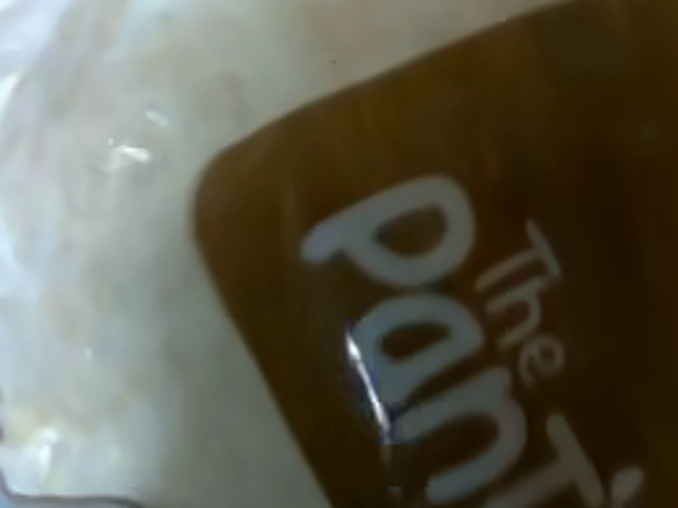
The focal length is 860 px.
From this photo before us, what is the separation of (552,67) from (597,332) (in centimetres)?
2.7

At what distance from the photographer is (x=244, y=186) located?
9.0 centimetres

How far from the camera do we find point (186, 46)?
95mm

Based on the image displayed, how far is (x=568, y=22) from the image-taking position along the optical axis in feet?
0.282

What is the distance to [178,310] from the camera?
0.092 meters

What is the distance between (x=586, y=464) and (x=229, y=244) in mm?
42

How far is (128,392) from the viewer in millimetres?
95

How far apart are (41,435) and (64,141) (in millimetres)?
32

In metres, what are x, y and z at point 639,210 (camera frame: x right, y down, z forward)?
(0.030, -0.004, 0.083)

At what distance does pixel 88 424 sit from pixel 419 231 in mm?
42

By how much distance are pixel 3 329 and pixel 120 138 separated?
0.025 meters

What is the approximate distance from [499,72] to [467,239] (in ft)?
0.056

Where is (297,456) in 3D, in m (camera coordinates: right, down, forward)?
(-0.004, 0.020, 0.088)

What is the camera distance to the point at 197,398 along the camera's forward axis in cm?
9.2

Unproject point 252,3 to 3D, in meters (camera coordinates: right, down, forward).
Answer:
(-0.008, -0.026, 0.094)

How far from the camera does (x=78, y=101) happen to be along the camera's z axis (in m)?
0.098

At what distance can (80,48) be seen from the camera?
0.099m

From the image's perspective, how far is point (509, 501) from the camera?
0.271 feet
